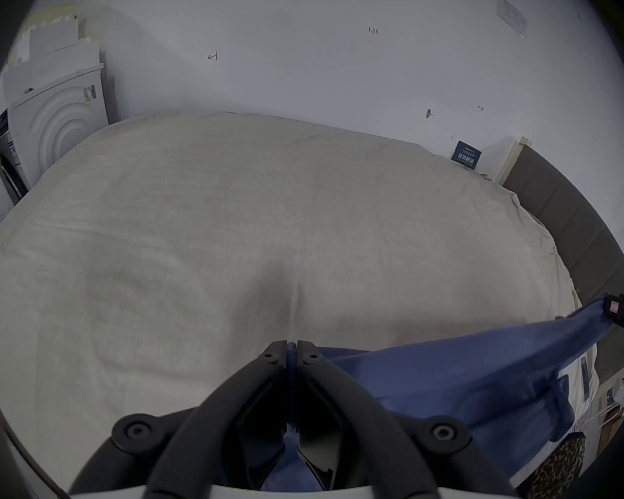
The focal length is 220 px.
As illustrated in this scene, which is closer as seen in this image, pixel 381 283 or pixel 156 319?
pixel 156 319

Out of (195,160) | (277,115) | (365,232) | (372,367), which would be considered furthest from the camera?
(277,115)

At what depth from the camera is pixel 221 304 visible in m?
0.228

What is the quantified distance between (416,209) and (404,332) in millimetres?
297

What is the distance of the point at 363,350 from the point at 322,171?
0.378 metres

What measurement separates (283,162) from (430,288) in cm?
39.3

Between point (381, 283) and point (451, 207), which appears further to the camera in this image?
point (451, 207)

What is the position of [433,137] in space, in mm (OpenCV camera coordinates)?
(600, -536, 861)

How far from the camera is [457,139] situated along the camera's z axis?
84.8 centimetres

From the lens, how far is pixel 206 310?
21.9 centimetres

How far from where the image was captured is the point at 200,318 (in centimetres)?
21.1

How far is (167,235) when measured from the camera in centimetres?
27.1

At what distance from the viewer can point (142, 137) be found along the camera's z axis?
1.594 ft

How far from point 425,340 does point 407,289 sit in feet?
0.258

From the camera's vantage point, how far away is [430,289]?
305mm

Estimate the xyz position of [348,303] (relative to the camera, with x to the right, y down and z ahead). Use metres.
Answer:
(0.047, 0.067, 0.264)

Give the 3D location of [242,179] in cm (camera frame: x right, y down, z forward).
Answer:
(-13.2, -13.6, 39.1)

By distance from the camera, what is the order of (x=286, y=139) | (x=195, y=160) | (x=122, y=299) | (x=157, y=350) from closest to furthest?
1. (x=157, y=350)
2. (x=122, y=299)
3. (x=195, y=160)
4. (x=286, y=139)

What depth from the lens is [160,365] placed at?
0.165m

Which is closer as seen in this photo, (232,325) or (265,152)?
(232,325)

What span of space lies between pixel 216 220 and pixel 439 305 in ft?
1.193

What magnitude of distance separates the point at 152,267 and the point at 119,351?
11.8 cm

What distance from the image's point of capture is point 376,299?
0.276 metres
